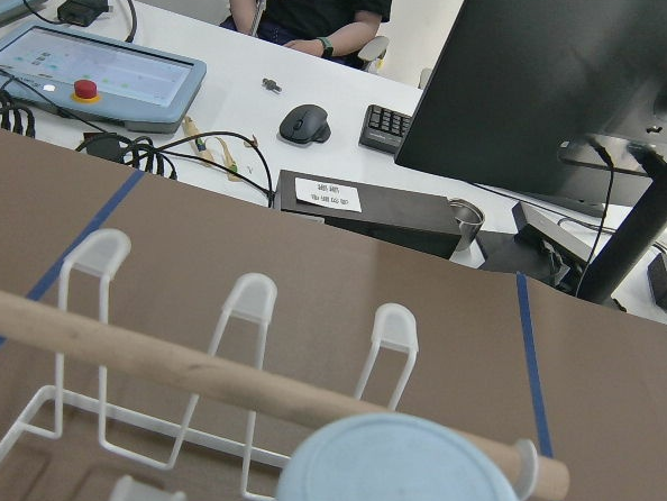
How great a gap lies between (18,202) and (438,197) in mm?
477

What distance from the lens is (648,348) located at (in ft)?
1.676

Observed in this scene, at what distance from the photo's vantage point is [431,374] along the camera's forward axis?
41.8cm

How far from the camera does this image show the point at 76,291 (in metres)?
0.390

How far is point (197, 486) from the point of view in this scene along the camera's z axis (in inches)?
12.03

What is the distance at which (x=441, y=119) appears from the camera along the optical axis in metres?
0.544

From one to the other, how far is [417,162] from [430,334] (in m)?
0.219

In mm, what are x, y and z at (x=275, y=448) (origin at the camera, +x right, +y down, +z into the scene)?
(-37, 128, 338)

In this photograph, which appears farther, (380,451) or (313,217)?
(313,217)

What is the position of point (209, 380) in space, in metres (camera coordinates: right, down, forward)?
(-0.040, 0.042, 0.168)

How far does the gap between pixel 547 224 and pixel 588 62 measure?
0.273 m

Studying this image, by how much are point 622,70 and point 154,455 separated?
536 mm

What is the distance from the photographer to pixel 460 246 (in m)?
0.717

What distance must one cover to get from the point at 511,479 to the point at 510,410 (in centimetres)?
25.6

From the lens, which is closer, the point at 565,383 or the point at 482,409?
the point at 482,409

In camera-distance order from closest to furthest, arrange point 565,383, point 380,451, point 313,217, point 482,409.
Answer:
point 380,451 < point 482,409 < point 565,383 < point 313,217

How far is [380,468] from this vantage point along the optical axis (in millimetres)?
125

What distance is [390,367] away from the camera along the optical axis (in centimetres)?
41.2

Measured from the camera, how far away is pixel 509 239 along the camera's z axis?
708 mm

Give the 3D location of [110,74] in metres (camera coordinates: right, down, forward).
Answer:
(-0.337, -0.266, 0.780)

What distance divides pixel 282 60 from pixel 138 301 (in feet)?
2.538

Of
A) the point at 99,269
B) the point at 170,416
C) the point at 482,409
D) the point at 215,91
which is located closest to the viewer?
the point at 99,269

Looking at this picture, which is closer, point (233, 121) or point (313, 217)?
point (313, 217)
